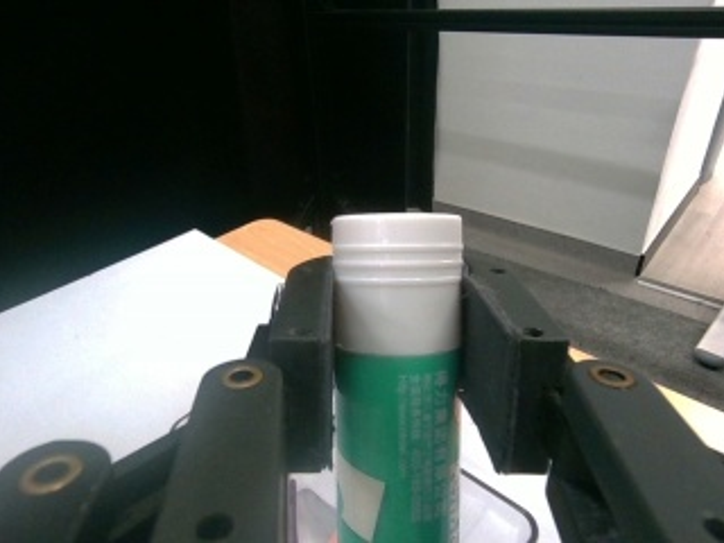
Say how far point 247,397 is from the glue stick located at 394,340.

About 0.033 meters.

Identify whichever of the glue stick located at 394,340 and point 59,64 lies farther from the camera.

Point 59,64.

What's the range from the camera to point 247,397?

About 0.065 meters.

what is distance of point 102,254 to the camera

About 1.147 meters.

Estimate the true distance between point 59,64 and point 204,177.

About 0.431 meters.

What's the straight distance from point 102,254 over to point 93,428?

About 0.941 meters.

